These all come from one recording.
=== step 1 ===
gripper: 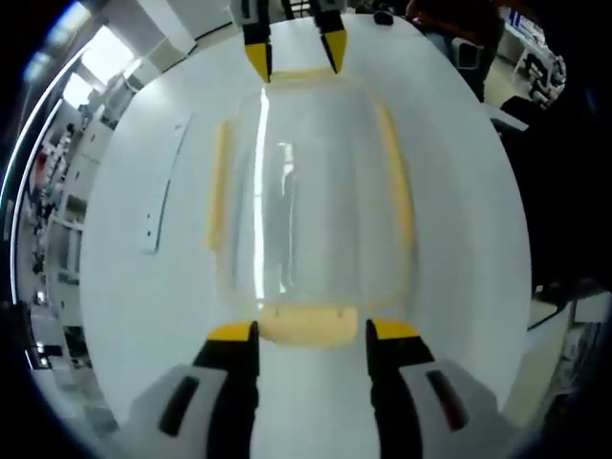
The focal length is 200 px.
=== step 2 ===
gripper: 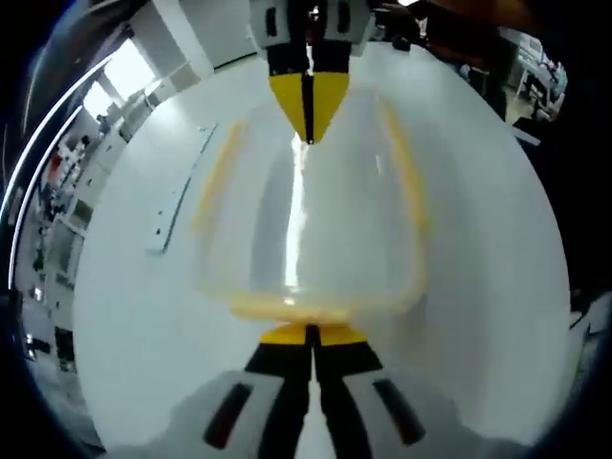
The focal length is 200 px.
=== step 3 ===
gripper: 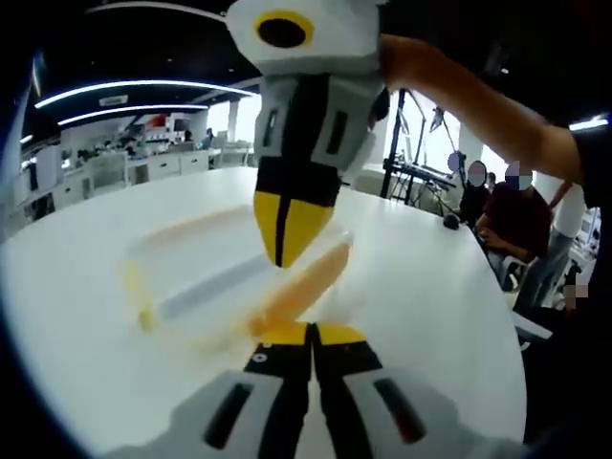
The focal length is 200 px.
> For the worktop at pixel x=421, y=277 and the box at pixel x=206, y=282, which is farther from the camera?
The worktop.
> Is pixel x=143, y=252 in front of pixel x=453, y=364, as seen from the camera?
No.
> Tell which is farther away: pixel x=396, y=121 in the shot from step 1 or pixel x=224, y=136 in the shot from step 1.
Pixel x=224, y=136 in the shot from step 1.
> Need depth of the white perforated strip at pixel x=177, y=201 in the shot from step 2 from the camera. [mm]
257mm.
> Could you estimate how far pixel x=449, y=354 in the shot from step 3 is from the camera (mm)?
142mm.
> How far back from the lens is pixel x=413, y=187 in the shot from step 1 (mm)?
208mm.
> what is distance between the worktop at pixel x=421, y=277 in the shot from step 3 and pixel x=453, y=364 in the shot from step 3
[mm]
163mm.
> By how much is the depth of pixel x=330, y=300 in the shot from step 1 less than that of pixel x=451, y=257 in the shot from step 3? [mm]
152mm.
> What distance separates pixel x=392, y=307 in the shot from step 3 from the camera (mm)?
214mm.
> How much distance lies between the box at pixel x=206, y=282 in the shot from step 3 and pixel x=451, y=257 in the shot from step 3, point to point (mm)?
449mm.
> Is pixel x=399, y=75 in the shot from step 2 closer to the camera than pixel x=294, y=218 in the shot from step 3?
No.
